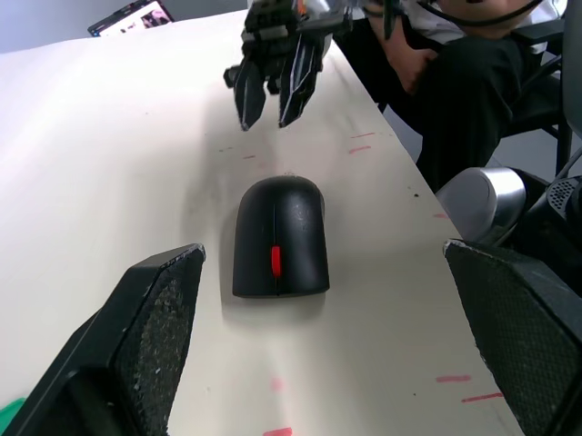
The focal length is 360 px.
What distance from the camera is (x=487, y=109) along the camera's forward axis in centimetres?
81.3

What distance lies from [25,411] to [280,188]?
198 mm

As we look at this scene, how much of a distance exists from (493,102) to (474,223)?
53.0 cm

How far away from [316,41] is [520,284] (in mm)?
225

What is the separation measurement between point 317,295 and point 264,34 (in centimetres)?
18.2

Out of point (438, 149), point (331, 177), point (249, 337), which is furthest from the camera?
point (438, 149)

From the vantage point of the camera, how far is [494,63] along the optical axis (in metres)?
0.80

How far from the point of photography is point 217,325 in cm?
21.8

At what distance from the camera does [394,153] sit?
31.0cm

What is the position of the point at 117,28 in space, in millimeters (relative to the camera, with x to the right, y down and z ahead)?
(-487, -530, 985)

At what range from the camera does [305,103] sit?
23.8 cm

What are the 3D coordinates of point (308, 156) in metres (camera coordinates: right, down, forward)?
(0.015, -0.055, 0.323)

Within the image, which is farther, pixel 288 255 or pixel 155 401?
pixel 288 255

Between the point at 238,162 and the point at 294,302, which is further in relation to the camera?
the point at 238,162

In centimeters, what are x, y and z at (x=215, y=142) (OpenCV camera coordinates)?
(-7.8, -7.7, 36.2)

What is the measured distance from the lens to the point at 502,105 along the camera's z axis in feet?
2.67

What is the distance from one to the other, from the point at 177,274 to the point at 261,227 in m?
0.14

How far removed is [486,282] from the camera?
0.08 metres

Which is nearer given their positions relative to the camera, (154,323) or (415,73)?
(154,323)

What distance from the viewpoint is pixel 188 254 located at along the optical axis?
0.09 meters

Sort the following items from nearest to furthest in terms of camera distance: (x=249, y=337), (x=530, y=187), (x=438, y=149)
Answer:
1. (x=249, y=337)
2. (x=530, y=187)
3. (x=438, y=149)

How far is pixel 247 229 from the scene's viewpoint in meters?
0.23

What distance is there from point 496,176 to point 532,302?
15.47 inches
